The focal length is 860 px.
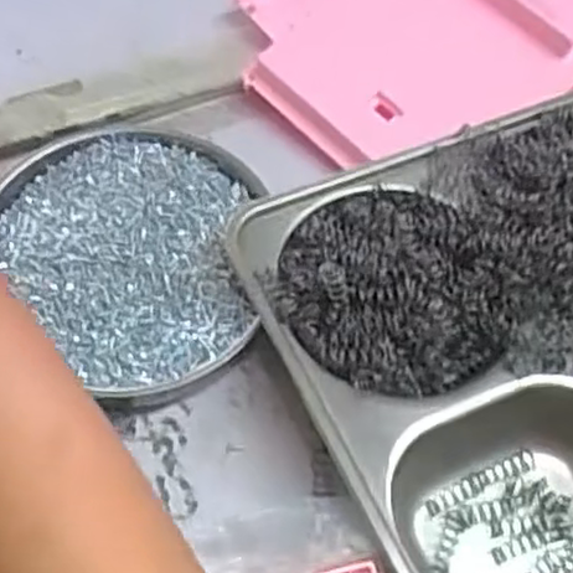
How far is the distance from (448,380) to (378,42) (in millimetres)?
221

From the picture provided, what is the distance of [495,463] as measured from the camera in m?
0.342

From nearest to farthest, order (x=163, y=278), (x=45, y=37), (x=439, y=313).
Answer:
(x=439, y=313) < (x=163, y=278) < (x=45, y=37)

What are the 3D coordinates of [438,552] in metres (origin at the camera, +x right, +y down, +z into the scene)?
(0.056, 0.098, 0.329)

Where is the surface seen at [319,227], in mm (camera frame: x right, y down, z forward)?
(13, -25, 357)

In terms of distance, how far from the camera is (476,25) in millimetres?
449

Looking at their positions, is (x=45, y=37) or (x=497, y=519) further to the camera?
(x=45, y=37)

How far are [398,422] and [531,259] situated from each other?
0.083 metres

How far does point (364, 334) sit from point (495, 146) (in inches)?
4.58

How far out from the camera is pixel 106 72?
44.0cm

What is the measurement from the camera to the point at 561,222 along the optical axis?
343 mm

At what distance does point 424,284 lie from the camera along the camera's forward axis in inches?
13.24

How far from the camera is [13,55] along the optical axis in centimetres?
44.0

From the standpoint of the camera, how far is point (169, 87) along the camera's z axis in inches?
17.10

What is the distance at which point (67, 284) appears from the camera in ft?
1.187

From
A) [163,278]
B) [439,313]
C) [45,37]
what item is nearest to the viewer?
[439,313]

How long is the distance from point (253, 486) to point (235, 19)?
253mm

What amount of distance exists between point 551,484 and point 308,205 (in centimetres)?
14.6

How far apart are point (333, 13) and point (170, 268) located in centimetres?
18.0

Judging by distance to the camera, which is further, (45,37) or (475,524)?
(45,37)

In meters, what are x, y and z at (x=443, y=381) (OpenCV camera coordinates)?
(0.059, 0.035, 0.330)

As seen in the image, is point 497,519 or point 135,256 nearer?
point 497,519

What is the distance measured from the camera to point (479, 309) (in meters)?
0.334
